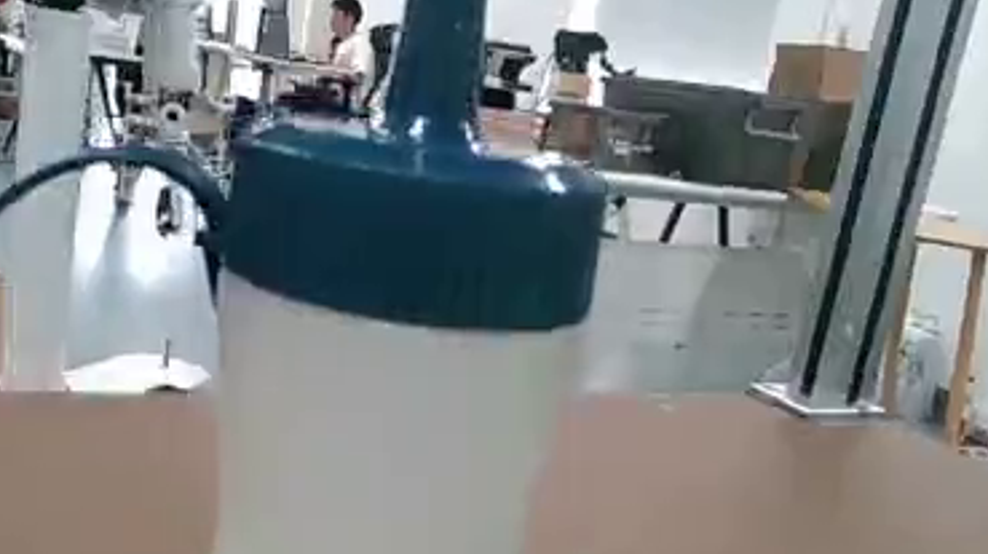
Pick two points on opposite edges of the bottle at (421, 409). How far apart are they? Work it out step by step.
Actual span: about 4.4 cm
Edge pixels: (222, 380), (553, 429)
Span in pixels = sqrt((553 - 222)^2 + (429 - 380)^2) = 335 px
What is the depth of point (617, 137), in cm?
244.9
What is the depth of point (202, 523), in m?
0.369
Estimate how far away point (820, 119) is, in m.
2.533
